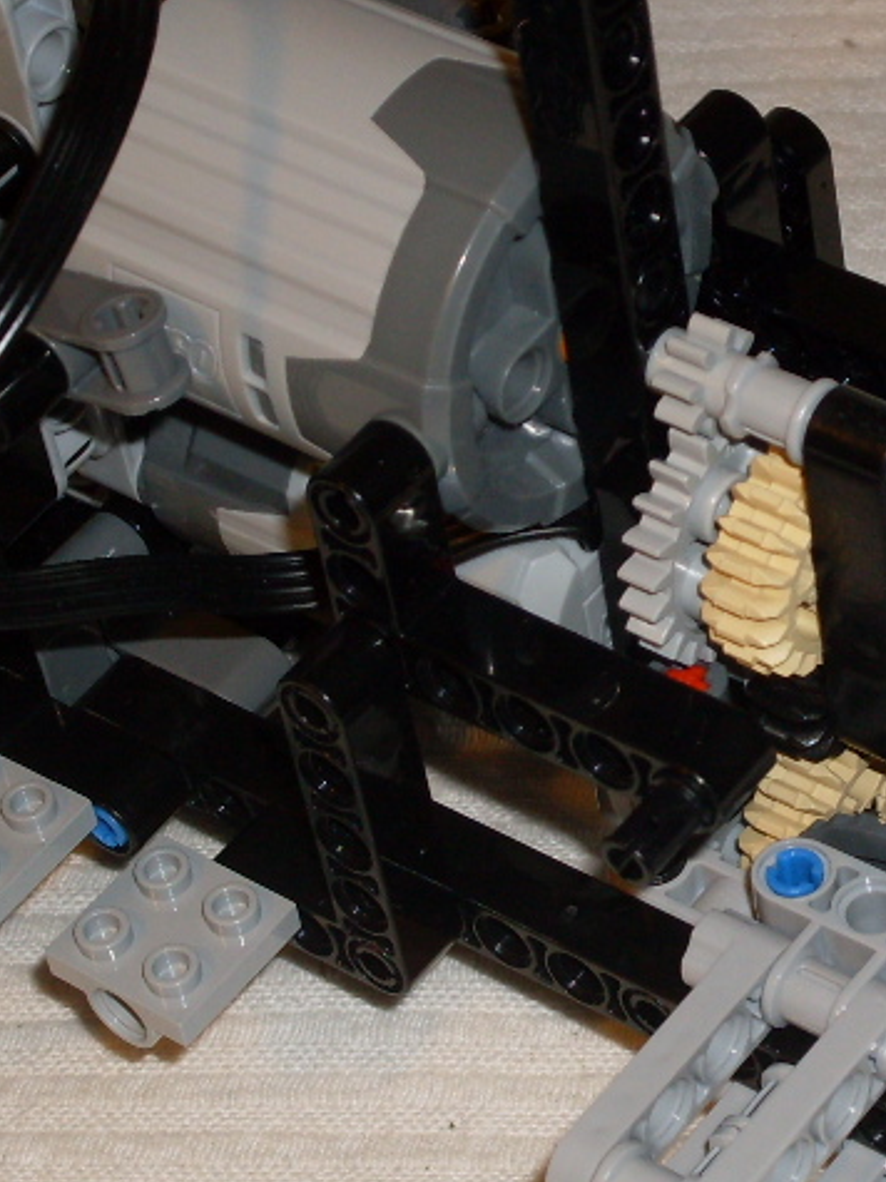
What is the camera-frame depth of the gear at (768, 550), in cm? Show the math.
Edges: (758, 454), (781, 677)
Actual size across the line of sight ≈ 1.9 cm
Size in the image = sqrt((781 - 758)^2 + (677 - 454)^2) = 224 px
Focal length ≈ 5230 px
Distance from the camera = focal length * actual size / size in the image = 5230 * 1.9 / 224 = 44.4 cm
